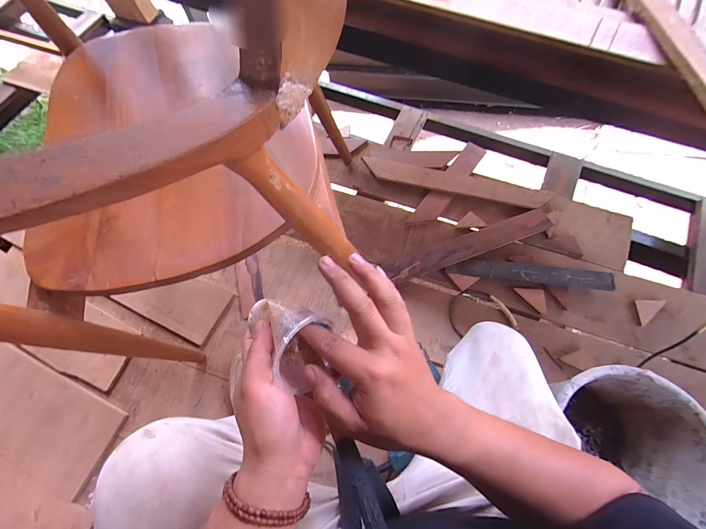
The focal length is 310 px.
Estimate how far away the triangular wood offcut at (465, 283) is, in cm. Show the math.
Opposite edges: (446, 273), (479, 278)
Real span ≈ 9.0 cm
Span in the image = √((479 - 446)² + (278 - 273)²) = 33 px
Depth = focal length · real span / span in the image = 310 · 9.0 / 33 = 84.5 cm
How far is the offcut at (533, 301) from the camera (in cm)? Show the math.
Opposite edges: (515, 287), (544, 314)
Real span ≈ 10.4 cm
Span in the image = √((544 - 515)² + (314 - 287)²) = 40 px
Depth = focal length · real span / span in the image = 310 · 10.4 / 40 = 80.6 cm
